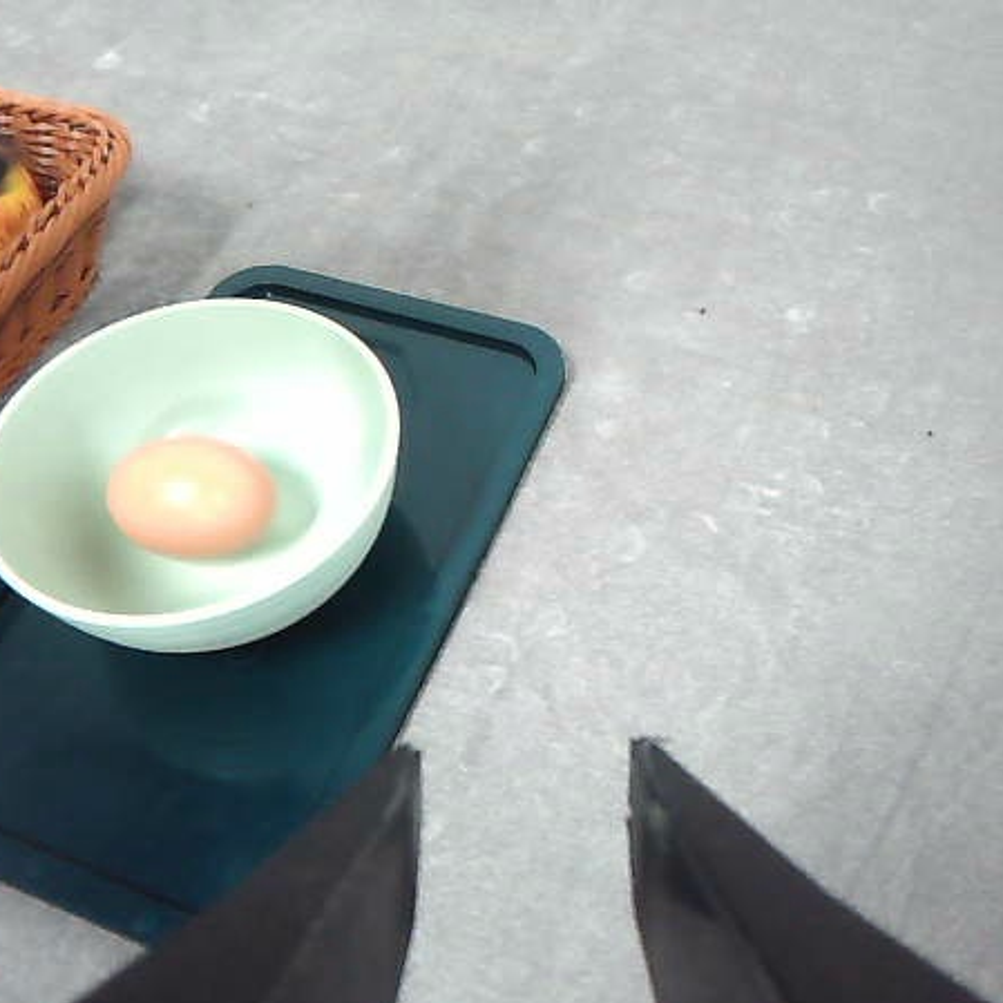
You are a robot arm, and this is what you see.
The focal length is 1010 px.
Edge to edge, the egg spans 5 cm.
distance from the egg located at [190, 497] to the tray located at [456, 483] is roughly 10 cm
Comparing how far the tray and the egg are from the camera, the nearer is the egg.
